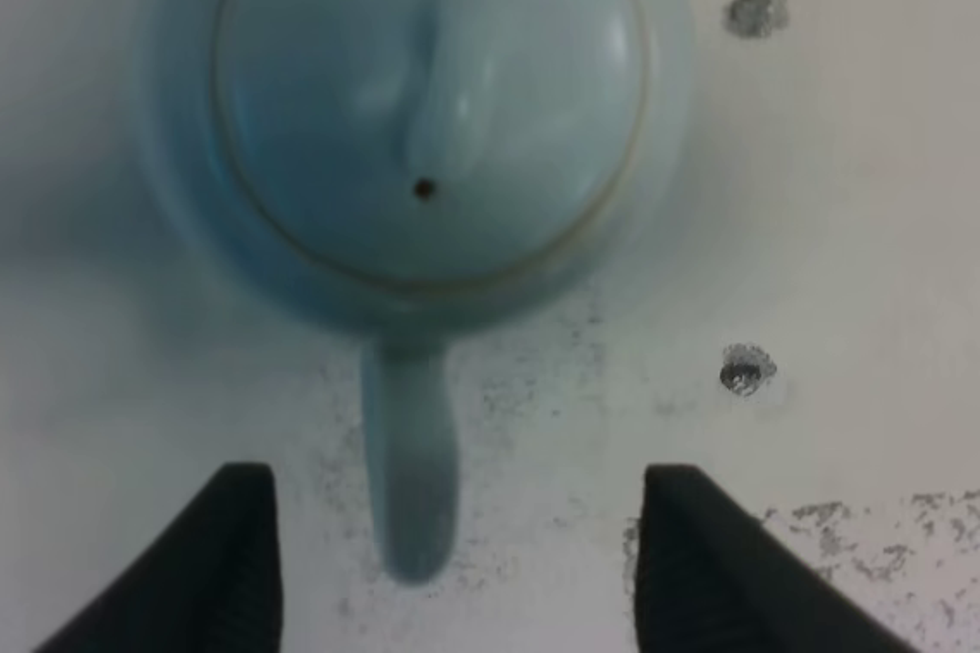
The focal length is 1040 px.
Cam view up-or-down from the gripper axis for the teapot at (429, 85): Up
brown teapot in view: No
